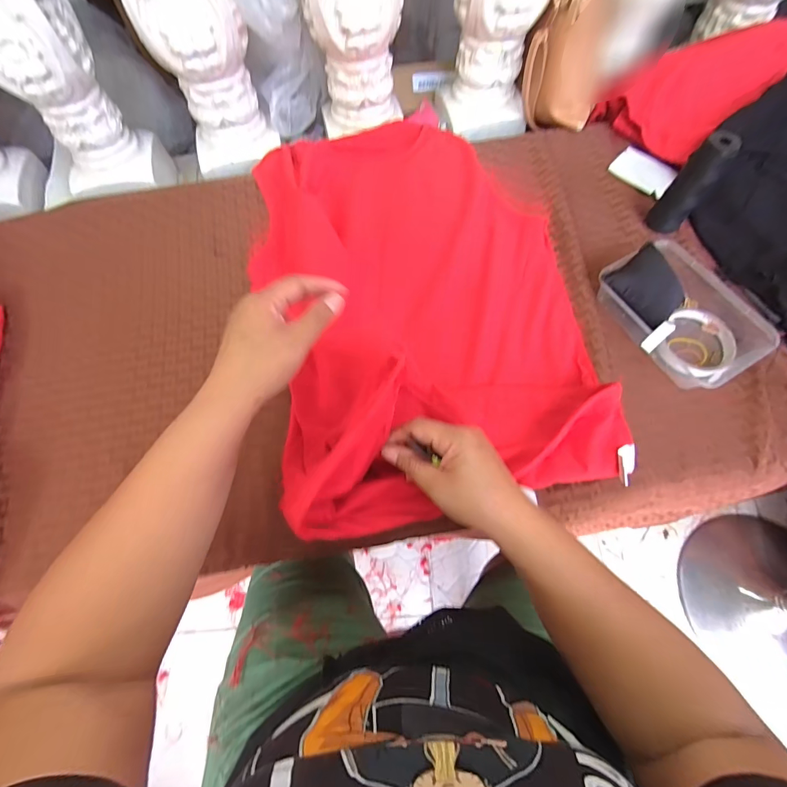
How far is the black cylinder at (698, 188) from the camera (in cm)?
47.3
